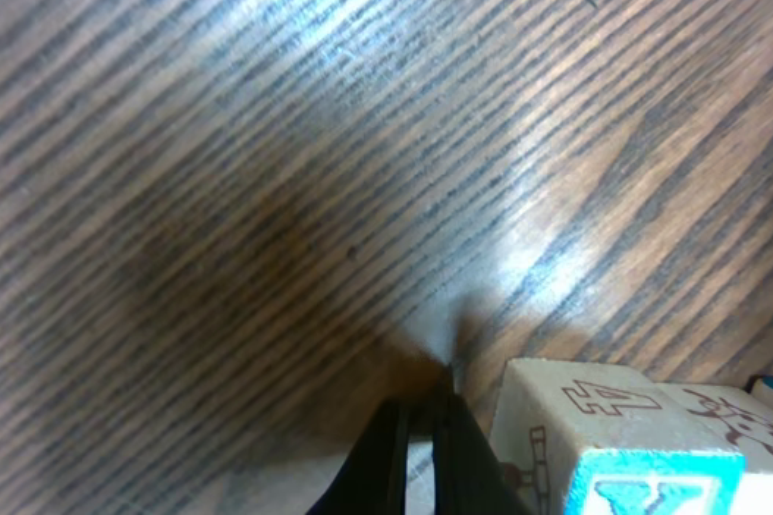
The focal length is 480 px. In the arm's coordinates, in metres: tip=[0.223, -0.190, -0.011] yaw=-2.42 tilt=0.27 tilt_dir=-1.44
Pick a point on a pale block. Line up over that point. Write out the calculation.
Pale block: at (587, 420)
Going straight down, the gripper lands at: (406, 415)
Gap right in the picture ≈ 0.026 m
Gap up in the picture ≈ 0.011 m
Picture right, in the arm's axes = (cos(yaw), sin(yaw)) = (cos(-2.42), sin(-2.42)) = (-0.751, -0.661)
Picture up, in the arm's axes = (-sin(yaw), cos(yaw)) = (0.661, -0.751)
Move = gap right × picture right + gap up × picture up = 0.026 × (-0.751, -0.661) + 0.011 × (0.661, -0.751) = (-0.012, -0.025) m
New position = tip + move = (0.223, -0.190) + (-0.012, -0.025) = (0.211, -0.215) m
Distance to move = √((-0.012)² + (-0.025)²) = 0.028 m
Lined up before the move (within 0.02 m)? 0.028 ≥ 0.02, so no
